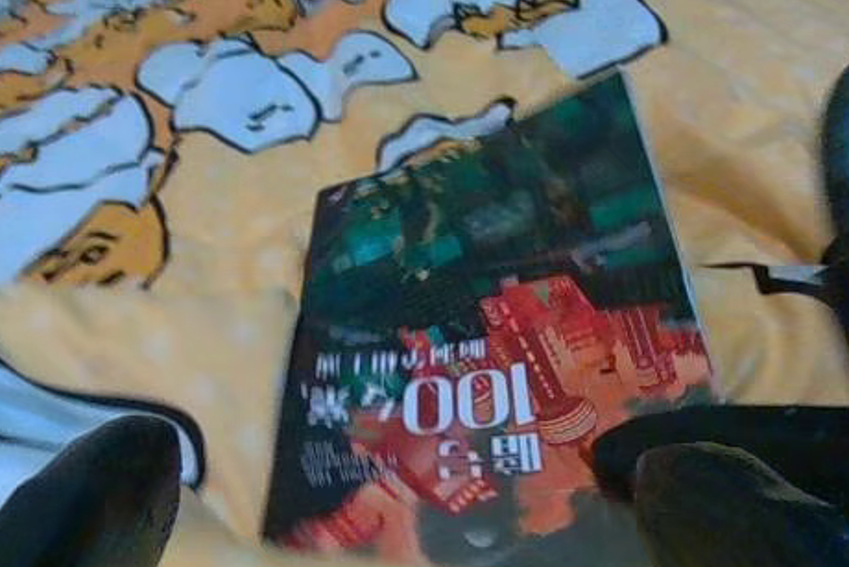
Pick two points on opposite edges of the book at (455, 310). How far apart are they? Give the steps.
Physical size ≈ 15.1 cm
Endpoints: (302, 291), (702, 341)
Size in the image = √((702 − 302)² + (341 − 291)²) = 403 px
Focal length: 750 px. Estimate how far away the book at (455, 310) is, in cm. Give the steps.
Depth = focal length × physical size / size in the image = 750 × 15.1 / 403 = 28.1 cm
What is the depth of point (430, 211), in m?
0.32
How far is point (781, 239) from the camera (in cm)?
29.5
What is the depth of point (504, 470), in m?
0.22
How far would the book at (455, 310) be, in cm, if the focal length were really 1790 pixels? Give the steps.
Depth = focal length × physical size / size in the image = 1790 × 15.1 / 403 = 67.1 cm
